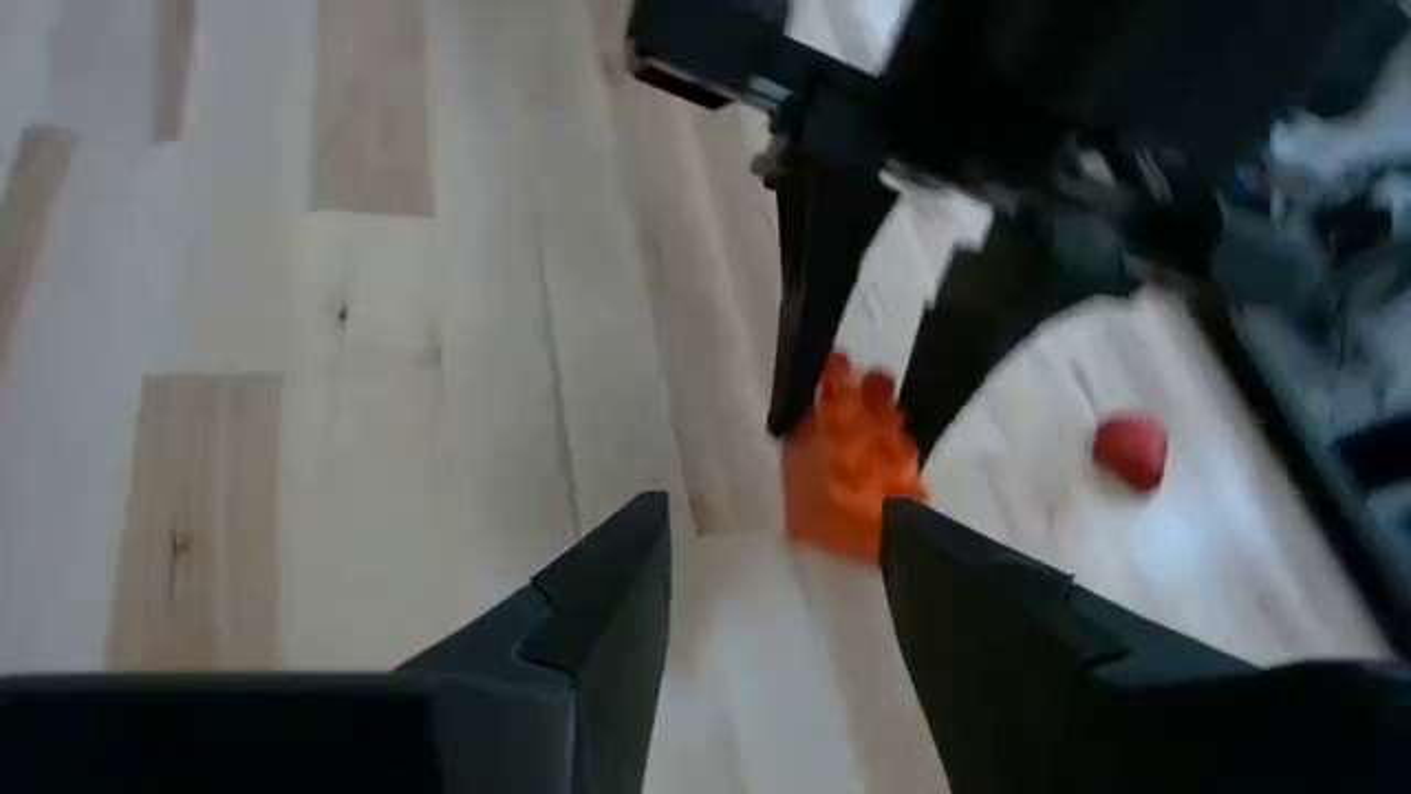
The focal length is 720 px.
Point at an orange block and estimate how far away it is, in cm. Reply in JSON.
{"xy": [849, 448], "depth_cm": 19.5}
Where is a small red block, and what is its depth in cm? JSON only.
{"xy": [1129, 442], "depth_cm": 37.4}
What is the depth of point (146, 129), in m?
0.266
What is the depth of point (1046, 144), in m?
0.176
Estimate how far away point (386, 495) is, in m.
0.237
